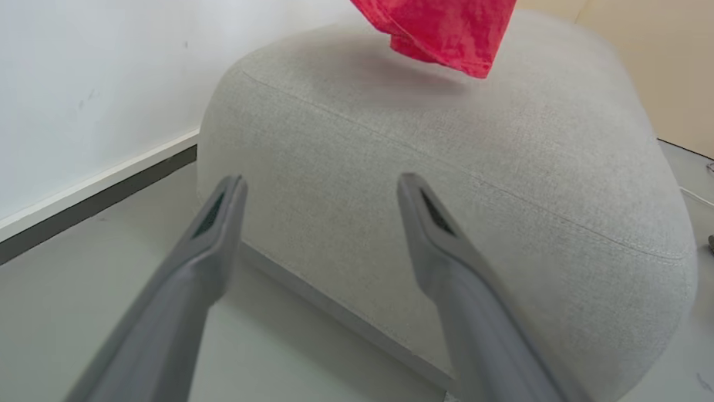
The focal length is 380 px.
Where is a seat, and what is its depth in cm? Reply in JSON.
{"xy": [436, 170], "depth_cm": 36.2}
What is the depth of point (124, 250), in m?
0.600
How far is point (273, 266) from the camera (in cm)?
52.3
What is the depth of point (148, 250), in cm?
60.9
